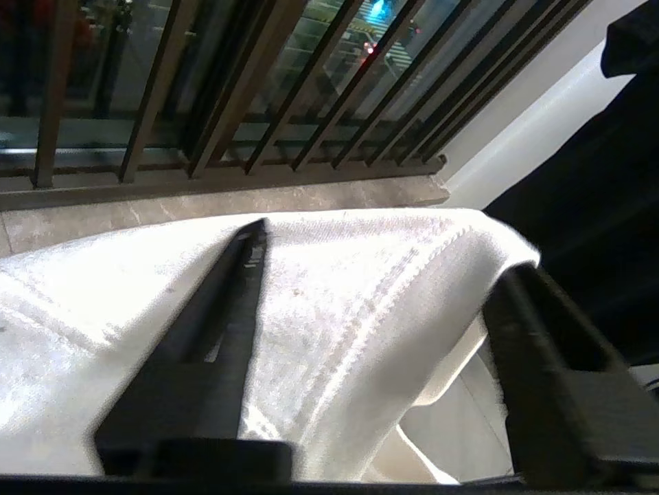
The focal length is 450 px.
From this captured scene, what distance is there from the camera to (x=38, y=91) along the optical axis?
2.049 ft

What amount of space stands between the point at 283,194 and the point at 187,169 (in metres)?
0.246

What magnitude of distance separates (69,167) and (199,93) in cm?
24.8

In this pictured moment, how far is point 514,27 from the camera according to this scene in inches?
38.99

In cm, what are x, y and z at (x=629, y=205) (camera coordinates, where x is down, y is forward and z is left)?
(-6.0, 62.8, -42.8)

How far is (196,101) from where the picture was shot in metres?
0.780

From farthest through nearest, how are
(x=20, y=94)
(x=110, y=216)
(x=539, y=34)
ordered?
(x=539, y=34) > (x=110, y=216) > (x=20, y=94)

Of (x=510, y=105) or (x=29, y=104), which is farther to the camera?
(x=510, y=105)

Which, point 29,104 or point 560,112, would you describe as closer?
point 29,104

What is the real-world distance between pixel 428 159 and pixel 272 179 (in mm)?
574

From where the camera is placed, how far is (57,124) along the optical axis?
2.057 feet

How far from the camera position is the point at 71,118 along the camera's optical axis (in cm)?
68.8

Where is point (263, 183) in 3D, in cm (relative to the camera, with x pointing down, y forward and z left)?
(-14.1, 99.2, 14.5)

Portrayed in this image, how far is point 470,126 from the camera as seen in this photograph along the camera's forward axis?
4.325 feet

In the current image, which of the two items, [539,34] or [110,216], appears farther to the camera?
[539,34]

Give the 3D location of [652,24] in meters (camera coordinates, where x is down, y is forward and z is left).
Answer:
(-0.277, 0.549, -0.401)

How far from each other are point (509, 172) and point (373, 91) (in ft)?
1.901

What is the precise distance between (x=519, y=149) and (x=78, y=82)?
1111 mm

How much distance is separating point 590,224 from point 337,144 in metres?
0.587

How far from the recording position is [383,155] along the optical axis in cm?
117.9

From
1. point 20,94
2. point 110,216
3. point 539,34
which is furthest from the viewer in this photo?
point 539,34

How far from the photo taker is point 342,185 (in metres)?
1.172

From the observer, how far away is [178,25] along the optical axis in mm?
599
